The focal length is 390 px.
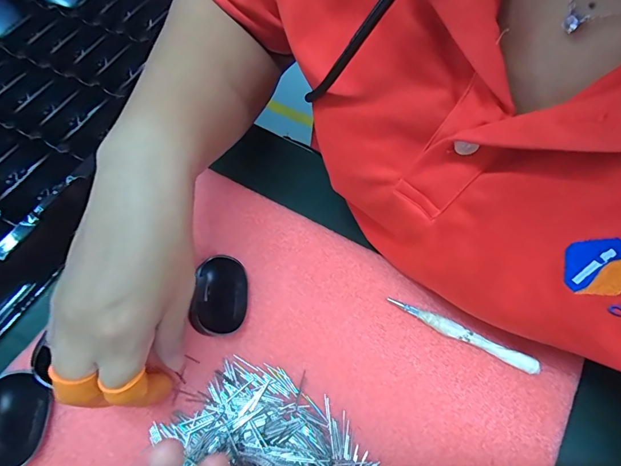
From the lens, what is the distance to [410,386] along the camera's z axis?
0.852ft

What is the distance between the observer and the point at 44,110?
386 millimetres

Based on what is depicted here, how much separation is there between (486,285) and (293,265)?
15.2cm

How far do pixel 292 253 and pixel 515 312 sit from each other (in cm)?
17.1

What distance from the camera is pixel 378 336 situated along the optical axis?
10.95 inches

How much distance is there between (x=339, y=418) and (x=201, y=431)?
8.8 cm

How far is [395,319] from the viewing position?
283 mm

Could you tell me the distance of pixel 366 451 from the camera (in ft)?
0.801

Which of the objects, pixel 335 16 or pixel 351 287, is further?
pixel 351 287

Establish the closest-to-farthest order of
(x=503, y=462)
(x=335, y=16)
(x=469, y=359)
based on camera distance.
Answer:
1. (x=335, y=16)
2. (x=503, y=462)
3. (x=469, y=359)

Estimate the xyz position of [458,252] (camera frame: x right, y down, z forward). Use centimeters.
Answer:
(8.2, 1.1, 20.8)

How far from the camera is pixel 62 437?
267 millimetres

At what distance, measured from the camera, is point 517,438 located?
0.782 feet

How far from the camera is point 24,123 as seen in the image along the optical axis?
0.376 metres

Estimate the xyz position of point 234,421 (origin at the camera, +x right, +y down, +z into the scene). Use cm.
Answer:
(-4.8, 12.2, 25.9)

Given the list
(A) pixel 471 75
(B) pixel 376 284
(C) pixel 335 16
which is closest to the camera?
(A) pixel 471 75

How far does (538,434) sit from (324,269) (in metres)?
0.183

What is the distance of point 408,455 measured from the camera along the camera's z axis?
0.242 meters

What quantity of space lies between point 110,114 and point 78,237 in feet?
0.615

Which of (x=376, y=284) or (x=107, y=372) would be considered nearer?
(x=107, y=372)

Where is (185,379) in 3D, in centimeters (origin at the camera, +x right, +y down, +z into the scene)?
(-8.4, 10.0, 27.8)

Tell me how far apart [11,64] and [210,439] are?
40.1 centimetres

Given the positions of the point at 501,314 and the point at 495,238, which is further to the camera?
the point at 501,314
